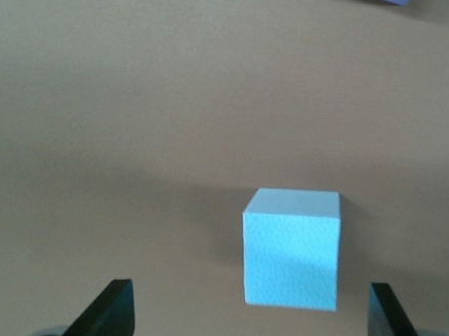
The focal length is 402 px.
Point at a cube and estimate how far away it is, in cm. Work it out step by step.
Pixel: (293, 246)
Edges: (244, 246), (339, 252)
Span in the image = sqrt((339 - 244)^2 + (252 - 246)^2) = 95 px
Actual span: about 5.7 cm
Depth = focal length * actual span / span in the image = 402 * 5.7 / 95 = 24.1 cm
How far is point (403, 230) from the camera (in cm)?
29.6
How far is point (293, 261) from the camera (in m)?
0.241
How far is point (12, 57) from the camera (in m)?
0.311
